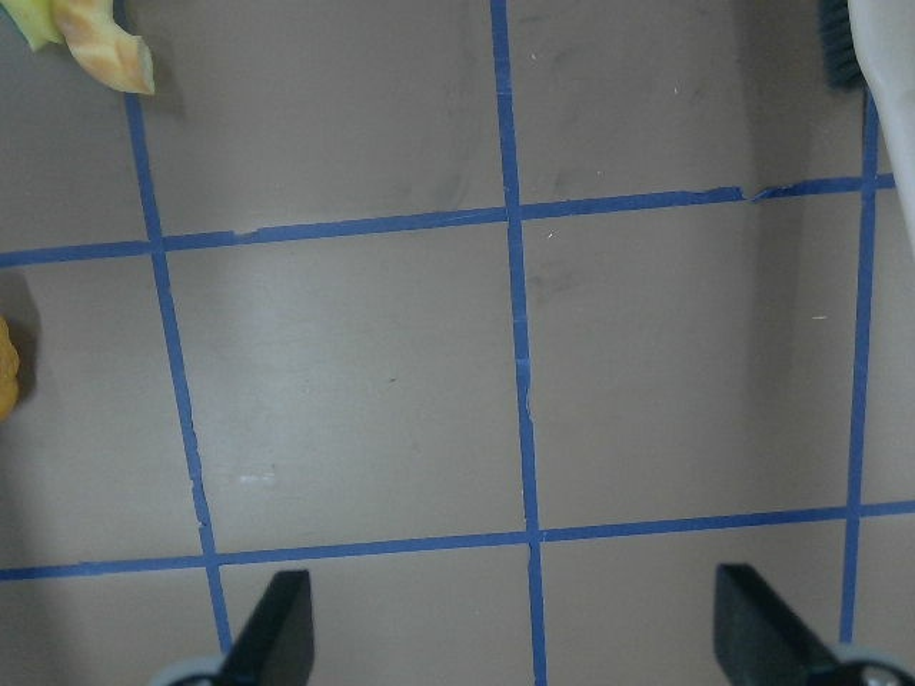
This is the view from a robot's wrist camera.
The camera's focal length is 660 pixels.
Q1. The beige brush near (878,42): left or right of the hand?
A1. Right

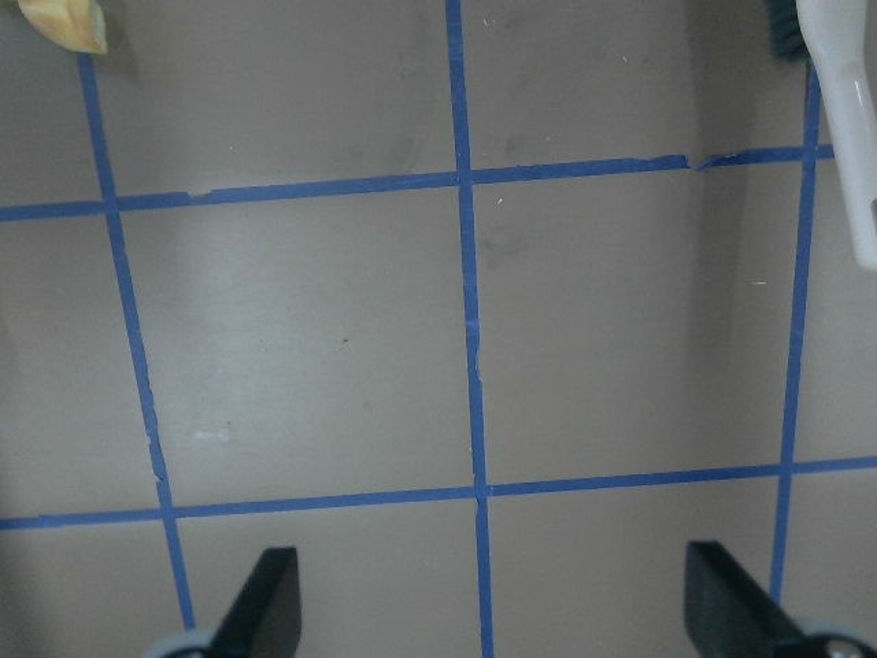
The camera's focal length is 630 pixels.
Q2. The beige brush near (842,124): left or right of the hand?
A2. Right

